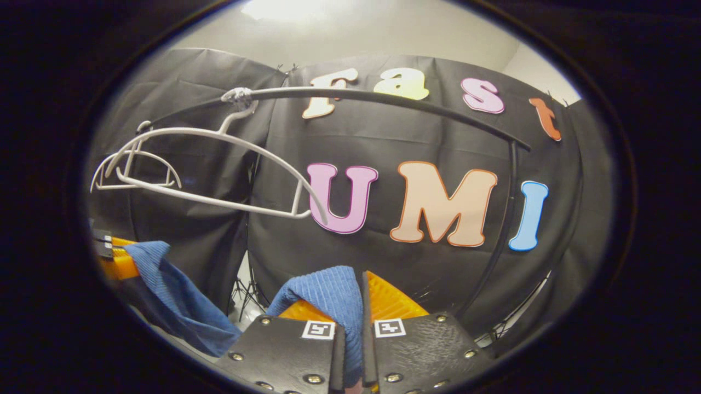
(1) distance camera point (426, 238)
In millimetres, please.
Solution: In this image, the depth of point (426, 238) is roughly 538 mm.
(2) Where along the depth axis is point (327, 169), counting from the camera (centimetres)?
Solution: The camera is separated from point (327, 169) by 65 cm.
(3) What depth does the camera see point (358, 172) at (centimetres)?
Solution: Relative to the camera, point (358, 172) sits at a depth of 61 cm.
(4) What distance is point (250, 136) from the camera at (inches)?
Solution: The camera sees point (250, 136) at a depth of 28 in.
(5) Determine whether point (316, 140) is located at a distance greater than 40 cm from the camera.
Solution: Yes
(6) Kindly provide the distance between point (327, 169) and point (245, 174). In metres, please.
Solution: The distance separating point (327, 169) and point (245, 174) is roughly 0.44 m.
